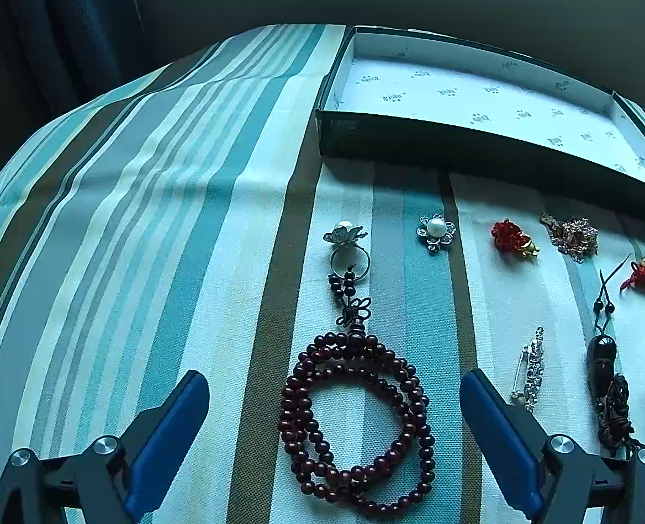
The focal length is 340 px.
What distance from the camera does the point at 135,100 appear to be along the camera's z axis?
30.0 centimetres

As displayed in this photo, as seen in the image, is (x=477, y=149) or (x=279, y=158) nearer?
(x=477, y=149)

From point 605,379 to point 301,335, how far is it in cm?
14.5

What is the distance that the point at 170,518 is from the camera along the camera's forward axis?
9.5 cm

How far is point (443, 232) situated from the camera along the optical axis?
0.167 m

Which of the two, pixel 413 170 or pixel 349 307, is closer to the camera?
pixel 349 307

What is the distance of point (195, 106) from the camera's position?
0.888 ft

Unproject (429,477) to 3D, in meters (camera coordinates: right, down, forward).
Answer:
(0.038, 0.077, 0.100)

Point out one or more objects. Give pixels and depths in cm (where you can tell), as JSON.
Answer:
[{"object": "pearl ring", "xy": [347, 245]}, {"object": "pearl flower brooch", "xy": [438, 231], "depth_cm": 16.7}, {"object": "dark curtain", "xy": [76, 10]}, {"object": "dark red bead necklace", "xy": [356, 424]}]

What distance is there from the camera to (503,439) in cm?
7.3

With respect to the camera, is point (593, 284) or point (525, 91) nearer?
point (593, 284)

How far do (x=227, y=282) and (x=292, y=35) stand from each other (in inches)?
17.76

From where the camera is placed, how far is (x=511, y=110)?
10.13 inches

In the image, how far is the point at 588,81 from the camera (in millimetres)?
265

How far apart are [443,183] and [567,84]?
10.94 inches

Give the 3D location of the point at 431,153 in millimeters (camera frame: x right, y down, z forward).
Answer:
(66, -67, 193)

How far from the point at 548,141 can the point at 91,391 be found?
1.183 ft

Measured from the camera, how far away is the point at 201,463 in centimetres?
11.0
